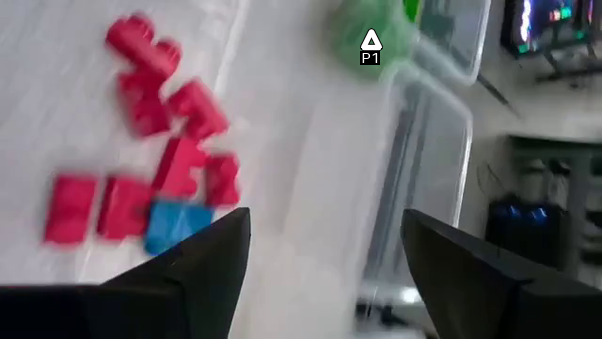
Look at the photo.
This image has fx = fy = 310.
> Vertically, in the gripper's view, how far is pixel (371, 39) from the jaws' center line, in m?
A correction of 0.078 m up.
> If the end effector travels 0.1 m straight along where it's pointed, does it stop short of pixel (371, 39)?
yes
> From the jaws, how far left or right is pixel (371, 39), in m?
It's 0.090 m right.
